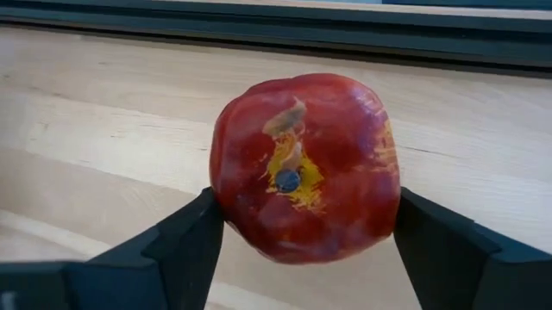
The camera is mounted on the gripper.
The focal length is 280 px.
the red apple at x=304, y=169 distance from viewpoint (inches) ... 3
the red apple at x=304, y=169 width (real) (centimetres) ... 6
